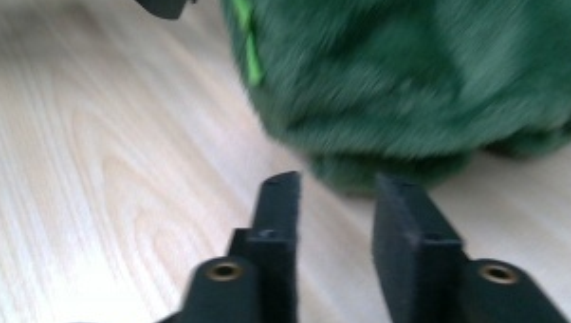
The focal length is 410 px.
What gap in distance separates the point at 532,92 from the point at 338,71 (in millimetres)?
61

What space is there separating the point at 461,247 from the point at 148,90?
0.19 metres

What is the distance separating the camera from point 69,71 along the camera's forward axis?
24.1 cm

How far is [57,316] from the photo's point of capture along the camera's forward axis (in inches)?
6.08

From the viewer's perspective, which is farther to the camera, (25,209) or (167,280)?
(25,209)

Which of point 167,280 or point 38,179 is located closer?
point 167,280

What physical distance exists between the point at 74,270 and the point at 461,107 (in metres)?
0.16

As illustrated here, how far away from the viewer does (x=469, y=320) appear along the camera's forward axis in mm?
62

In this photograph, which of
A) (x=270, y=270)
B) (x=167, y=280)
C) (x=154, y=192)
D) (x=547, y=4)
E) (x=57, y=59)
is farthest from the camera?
(x=57, y=59)

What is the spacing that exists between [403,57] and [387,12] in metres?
0.01

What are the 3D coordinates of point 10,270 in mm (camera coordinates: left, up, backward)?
(112, -45, -168)

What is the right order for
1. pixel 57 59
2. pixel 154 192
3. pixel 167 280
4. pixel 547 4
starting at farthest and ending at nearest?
pixel 57 59
pixel 154 192
pixel 167 280
pixel 547 4

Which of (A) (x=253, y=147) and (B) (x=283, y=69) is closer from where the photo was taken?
(B) (x=283, y=69)

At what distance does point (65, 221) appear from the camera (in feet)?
0.59

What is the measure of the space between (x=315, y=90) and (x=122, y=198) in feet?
0.34

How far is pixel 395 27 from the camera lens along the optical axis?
12.9 centimetres

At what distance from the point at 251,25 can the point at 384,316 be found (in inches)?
4.20

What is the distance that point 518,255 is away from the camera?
5.75 inches

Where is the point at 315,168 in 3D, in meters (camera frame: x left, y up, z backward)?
(-0.012, -0.003, -0.164)

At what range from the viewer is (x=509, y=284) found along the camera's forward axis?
2.50 inches

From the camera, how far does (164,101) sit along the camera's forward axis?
216 millimetres

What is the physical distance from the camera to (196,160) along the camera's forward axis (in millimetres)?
190

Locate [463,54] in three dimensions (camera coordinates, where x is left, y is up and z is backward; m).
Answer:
(-0.057, 0.034, -0.131)
